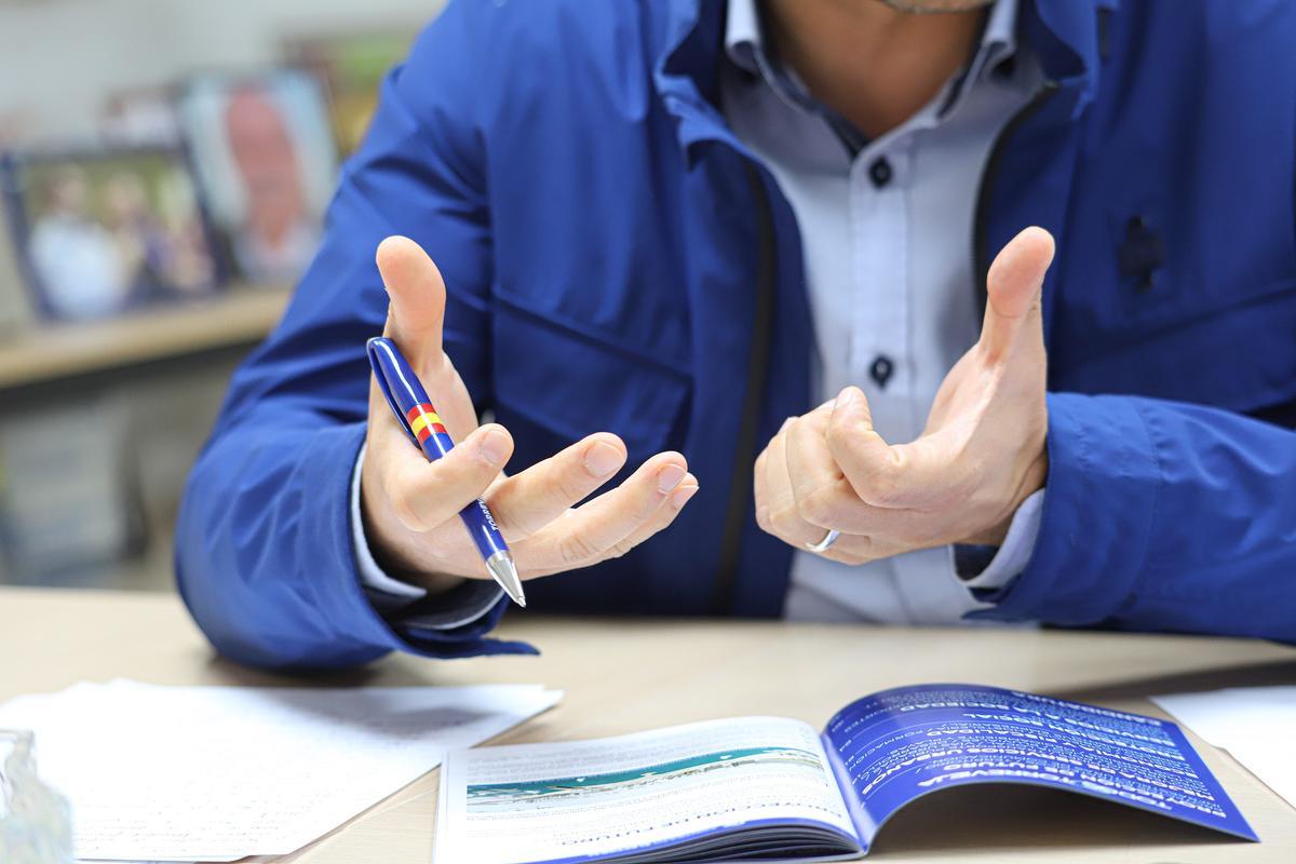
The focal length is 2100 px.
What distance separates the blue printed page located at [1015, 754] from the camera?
900 millimeters

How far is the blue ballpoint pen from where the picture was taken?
956 millimeters

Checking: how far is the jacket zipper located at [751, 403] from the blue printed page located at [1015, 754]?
365 millimeters

